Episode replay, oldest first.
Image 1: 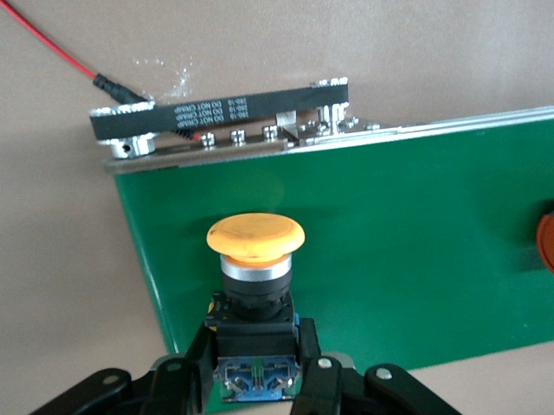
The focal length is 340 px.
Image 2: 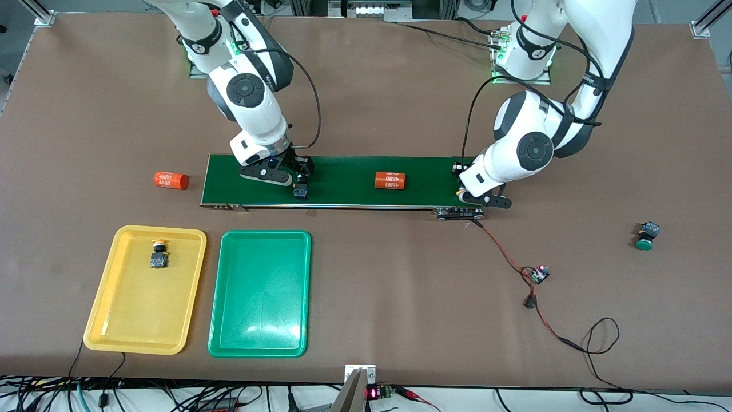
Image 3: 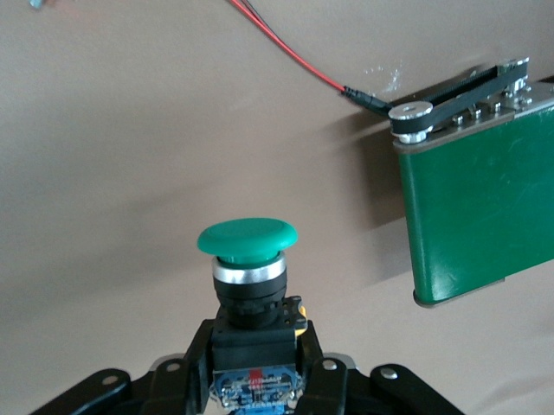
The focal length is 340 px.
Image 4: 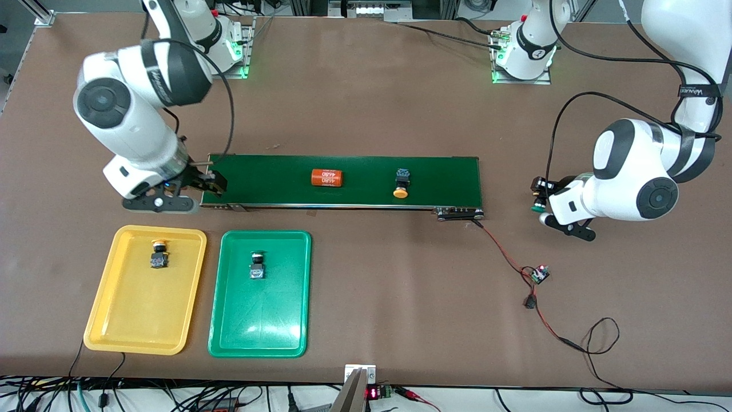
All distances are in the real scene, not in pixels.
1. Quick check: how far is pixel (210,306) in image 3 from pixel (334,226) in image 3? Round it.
15 centimetres.
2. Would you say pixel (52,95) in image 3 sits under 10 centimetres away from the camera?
No.
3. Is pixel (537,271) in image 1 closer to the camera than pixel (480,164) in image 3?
Yes.
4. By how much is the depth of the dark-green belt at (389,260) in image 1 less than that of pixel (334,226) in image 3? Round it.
15 centimetres.
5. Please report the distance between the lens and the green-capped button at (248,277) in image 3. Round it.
12 centimetres.
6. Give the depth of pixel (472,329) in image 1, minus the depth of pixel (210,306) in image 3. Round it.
-13 centimetres.
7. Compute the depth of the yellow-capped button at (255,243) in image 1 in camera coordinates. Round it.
12 centimetres.
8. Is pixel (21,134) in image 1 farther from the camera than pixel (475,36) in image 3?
No.
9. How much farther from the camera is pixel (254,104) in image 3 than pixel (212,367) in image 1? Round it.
11 centimetres.
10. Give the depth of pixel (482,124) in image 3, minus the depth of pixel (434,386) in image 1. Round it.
-10 centimetres.
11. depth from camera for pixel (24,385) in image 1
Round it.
25 centimetres.
